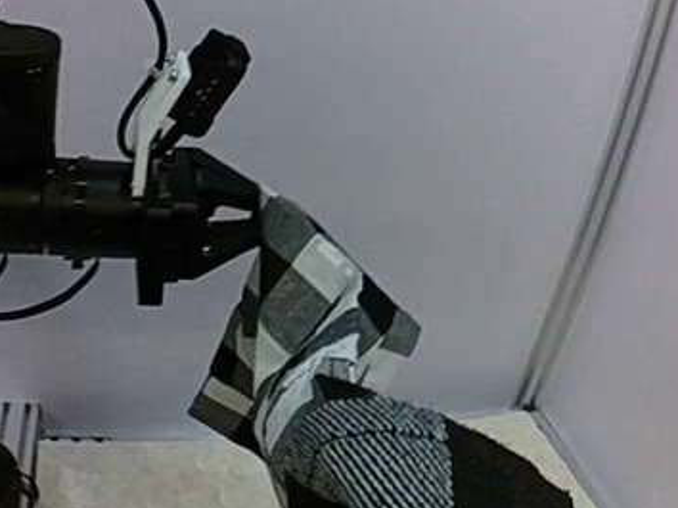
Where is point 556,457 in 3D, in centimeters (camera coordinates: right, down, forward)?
(31.0, 29.9, 88.2)

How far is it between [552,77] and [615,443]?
49.6cm

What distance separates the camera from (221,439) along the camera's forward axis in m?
0.821

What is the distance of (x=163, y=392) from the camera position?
835 mm

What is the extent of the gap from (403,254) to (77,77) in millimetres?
437

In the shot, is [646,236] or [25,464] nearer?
[25,464]

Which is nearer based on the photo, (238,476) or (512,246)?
(238,476)

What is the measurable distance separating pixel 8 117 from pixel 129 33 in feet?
1.109

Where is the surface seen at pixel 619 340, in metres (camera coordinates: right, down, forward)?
(0.374, 0.120, 0.818)

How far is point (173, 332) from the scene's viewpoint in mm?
796

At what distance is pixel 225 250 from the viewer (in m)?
0.394

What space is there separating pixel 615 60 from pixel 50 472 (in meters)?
0.864

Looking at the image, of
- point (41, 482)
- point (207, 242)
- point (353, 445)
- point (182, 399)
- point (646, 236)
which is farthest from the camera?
point (182, 399)

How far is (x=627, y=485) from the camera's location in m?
0.783

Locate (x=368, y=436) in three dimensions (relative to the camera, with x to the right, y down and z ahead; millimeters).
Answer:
(4, 26, 91)

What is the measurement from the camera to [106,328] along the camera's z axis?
0.768 meters

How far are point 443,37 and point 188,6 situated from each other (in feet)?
0.902

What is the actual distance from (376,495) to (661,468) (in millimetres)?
792

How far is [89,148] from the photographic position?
64.8cm

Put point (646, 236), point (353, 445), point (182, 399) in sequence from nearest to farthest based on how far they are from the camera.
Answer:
point (353, 445) → point (646, 236) → point (182, 399)

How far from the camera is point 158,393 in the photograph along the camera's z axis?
0.833 m

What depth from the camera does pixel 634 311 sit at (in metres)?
0.790

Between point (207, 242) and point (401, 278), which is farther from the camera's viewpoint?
point (401, 278)
